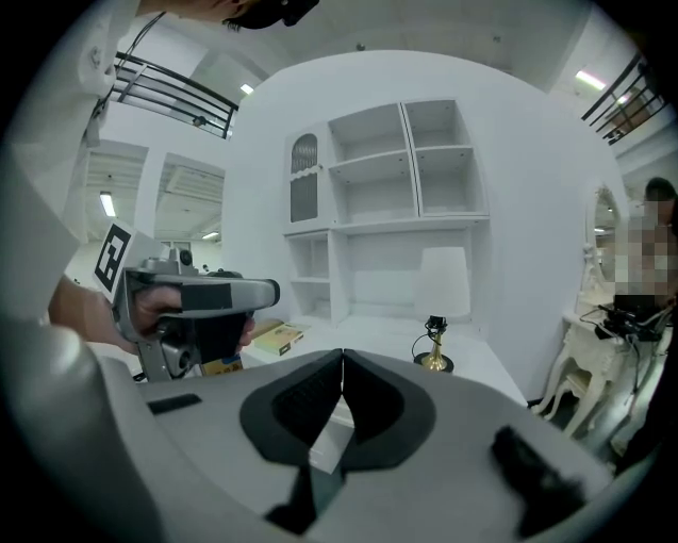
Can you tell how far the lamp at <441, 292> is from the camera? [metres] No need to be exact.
0.36 metres

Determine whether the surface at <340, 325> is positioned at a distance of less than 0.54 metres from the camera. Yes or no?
no

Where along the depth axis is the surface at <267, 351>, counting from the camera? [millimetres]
595 millimetres

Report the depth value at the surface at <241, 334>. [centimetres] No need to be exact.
14 centimetres

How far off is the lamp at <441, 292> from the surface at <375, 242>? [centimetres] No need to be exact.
61 centimetres

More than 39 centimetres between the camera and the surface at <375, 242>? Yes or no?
yes

